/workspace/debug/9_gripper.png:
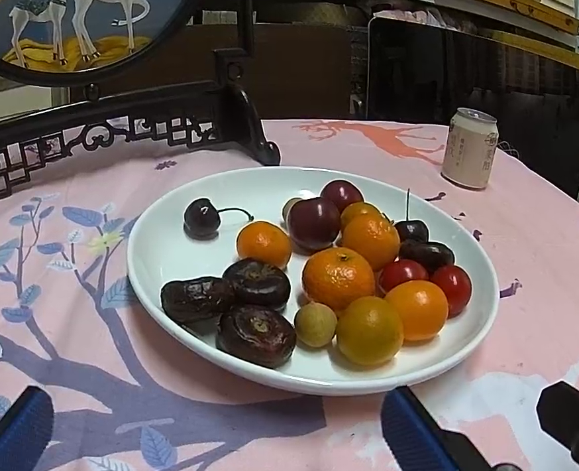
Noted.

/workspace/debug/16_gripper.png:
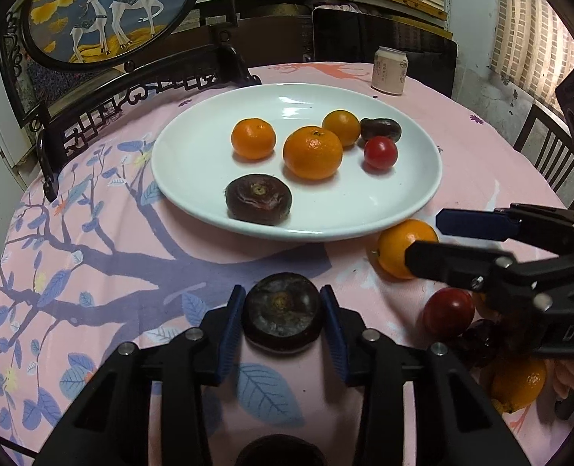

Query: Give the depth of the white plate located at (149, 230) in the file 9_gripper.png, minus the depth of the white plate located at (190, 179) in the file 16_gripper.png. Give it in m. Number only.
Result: 0.106
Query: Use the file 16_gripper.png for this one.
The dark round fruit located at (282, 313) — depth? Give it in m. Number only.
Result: 0.104
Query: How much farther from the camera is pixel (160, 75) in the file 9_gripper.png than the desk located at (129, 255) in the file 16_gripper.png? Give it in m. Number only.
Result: 0.941
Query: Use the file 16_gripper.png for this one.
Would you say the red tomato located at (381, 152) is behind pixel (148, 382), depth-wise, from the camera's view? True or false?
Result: True.
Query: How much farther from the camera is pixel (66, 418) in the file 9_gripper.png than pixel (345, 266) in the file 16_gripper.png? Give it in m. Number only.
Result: 0.031
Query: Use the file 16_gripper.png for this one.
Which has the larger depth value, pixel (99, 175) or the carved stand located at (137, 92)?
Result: carved stand located at (137, 92)
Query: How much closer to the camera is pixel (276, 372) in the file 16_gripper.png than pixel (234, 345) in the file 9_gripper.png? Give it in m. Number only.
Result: 0.093
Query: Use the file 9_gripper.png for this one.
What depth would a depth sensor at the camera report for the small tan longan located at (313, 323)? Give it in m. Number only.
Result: 0.216
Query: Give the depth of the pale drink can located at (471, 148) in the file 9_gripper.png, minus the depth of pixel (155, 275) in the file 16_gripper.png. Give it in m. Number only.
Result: 0.322
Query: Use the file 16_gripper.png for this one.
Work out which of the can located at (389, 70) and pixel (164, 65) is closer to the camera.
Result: pixel (164, 65)
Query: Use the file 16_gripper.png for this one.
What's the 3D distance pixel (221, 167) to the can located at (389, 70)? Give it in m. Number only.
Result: 0.361
